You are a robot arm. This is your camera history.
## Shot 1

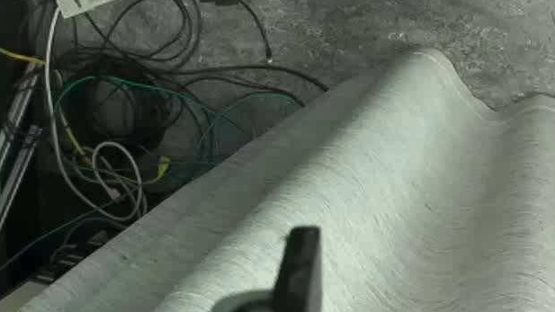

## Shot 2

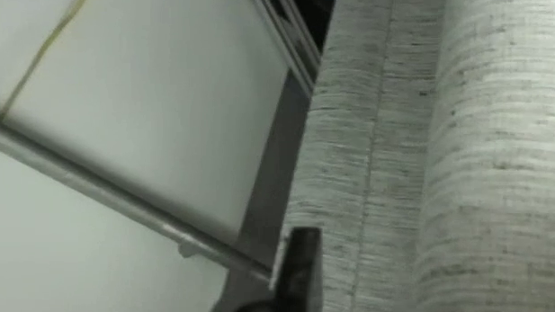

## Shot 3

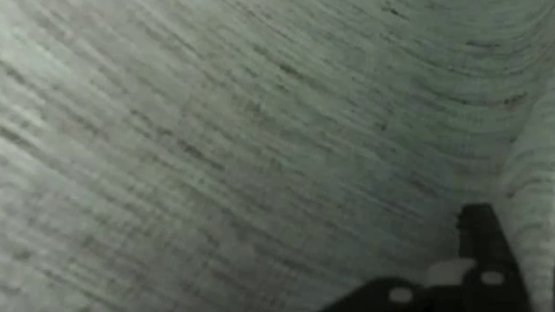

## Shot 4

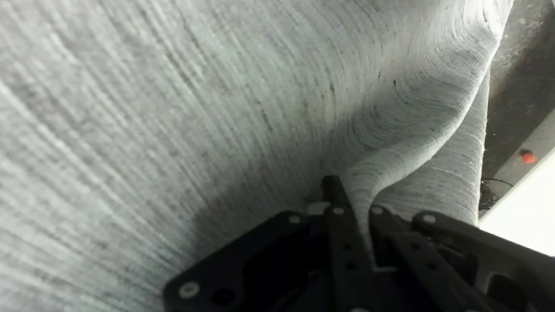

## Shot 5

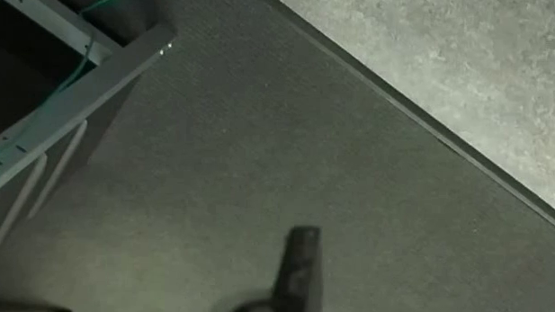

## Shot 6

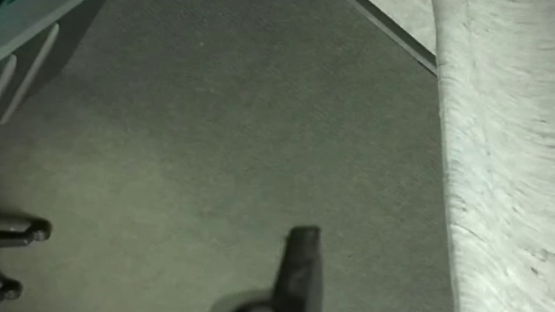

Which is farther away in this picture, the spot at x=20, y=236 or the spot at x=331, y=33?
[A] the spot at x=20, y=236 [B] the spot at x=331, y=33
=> A
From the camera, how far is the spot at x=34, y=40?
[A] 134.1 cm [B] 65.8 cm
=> A
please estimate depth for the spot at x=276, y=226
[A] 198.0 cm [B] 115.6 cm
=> A
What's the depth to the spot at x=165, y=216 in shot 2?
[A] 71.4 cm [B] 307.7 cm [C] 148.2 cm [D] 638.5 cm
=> C
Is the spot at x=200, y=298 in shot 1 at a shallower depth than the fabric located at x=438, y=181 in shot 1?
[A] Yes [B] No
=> A
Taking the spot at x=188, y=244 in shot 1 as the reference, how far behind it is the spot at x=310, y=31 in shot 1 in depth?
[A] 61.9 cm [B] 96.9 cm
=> B
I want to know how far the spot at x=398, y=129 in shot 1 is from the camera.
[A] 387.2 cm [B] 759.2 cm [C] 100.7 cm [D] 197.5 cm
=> C
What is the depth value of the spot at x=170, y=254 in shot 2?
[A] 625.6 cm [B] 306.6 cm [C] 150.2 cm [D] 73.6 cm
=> C
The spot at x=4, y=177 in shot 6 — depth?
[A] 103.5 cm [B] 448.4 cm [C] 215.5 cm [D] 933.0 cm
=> C
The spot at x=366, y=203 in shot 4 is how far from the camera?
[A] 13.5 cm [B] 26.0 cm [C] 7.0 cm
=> A
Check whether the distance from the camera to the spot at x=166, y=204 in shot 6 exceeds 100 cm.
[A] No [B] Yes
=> B
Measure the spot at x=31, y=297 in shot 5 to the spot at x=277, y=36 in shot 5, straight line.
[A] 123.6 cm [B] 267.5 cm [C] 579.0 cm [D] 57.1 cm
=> A
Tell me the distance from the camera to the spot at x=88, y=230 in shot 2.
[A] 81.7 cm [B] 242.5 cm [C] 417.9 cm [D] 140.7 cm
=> D
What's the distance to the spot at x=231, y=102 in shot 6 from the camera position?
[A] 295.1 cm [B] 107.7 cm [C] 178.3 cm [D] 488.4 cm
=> C
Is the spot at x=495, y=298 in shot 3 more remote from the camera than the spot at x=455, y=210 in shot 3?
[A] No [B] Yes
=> A
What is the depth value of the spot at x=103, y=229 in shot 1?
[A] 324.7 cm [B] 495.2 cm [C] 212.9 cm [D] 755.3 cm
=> C
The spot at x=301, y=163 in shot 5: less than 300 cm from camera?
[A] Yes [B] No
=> A
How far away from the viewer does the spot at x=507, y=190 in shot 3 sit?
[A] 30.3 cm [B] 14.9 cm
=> B
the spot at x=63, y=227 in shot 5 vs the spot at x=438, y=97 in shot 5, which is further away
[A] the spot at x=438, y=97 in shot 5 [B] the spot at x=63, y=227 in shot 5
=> B
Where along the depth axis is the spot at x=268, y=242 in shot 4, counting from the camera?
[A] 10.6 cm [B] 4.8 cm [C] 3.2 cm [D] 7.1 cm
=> A
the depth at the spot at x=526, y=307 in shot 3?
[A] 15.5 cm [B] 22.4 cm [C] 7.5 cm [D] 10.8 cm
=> D
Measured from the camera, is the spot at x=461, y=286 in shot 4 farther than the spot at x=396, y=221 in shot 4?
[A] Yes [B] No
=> B
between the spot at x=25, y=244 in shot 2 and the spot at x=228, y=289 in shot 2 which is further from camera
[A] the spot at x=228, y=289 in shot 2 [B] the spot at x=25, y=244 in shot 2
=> A
